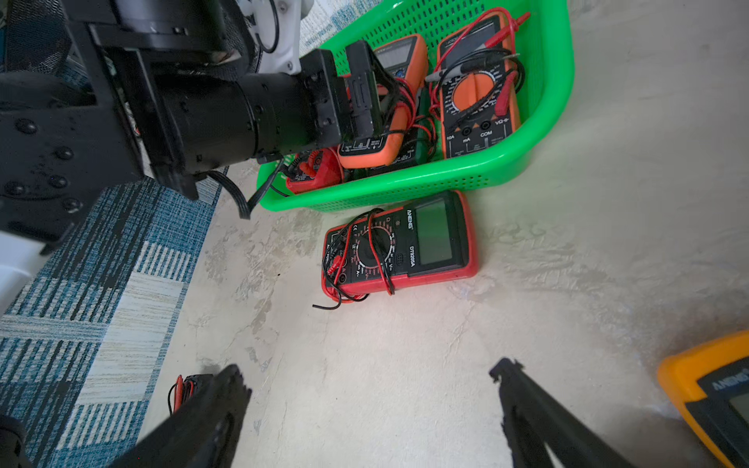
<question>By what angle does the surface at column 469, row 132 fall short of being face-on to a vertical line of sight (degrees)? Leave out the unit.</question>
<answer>7</answer>
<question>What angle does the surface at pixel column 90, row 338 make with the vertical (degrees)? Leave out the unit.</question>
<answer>1</answer>
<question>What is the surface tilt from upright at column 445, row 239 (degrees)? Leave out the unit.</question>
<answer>89</answer>
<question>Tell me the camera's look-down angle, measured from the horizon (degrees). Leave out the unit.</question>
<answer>50</answer>
